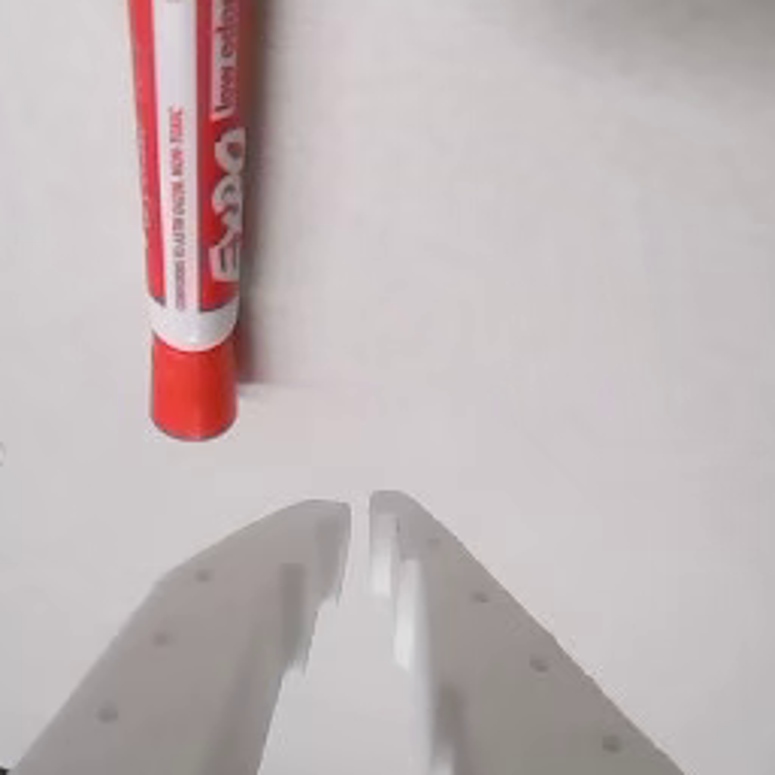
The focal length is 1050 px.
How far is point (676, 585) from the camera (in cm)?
23.7
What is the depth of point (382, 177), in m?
0.181
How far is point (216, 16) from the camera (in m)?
0.148
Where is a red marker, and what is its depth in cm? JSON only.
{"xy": [195, 95], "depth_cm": 15.6}
